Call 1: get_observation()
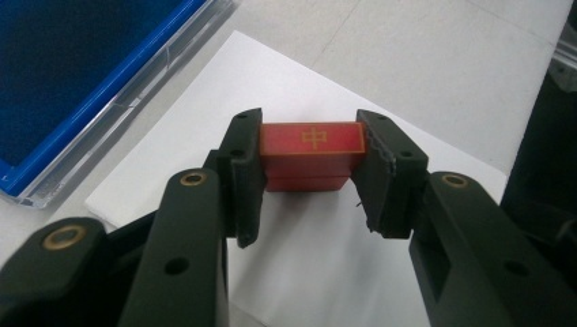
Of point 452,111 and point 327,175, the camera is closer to point 327,175.
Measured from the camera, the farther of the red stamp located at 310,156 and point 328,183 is point 328,183.
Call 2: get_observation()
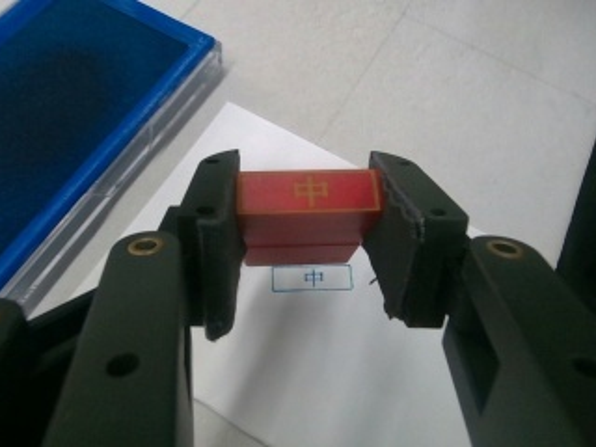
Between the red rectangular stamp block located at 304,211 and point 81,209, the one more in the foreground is the red rectangular stamp block located at 304,211.
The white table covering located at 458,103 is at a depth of 19.2 cm.
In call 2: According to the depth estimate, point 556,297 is 6.4 cm from the camera.
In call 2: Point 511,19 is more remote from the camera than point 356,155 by 4.4 cm.
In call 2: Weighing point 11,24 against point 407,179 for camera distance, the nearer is point 407,179.
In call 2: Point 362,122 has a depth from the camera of 18.1 cm.
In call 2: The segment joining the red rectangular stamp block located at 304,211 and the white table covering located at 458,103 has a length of 14.4 cm.
